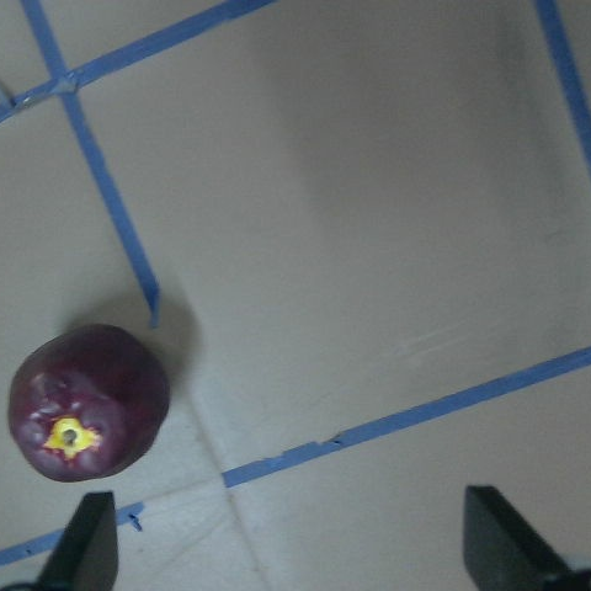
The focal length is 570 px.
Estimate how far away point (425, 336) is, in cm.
30.9
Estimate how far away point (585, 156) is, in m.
0.29
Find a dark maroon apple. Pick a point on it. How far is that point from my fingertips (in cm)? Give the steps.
Where the fingertips would meet: at (285, 501), depth ≈ 16.0 cm
Dark maroon apple: at (89, 397), depth ≈ 25.8 cm
Forward = object depth - fingertip depth = 25.8 - 16.0 = 9.8 cm
Right of the fingertips ≈ -8.1 cm
Down from the fingertips ≈ -1.2 cm
Straight-line distance = sqrt(forward^2 + right^2 + down^2) = sqrt(9.8^2 + (-8.1)^2 + (-1.2)^2) = 12.8 cm
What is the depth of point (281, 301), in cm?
31.1
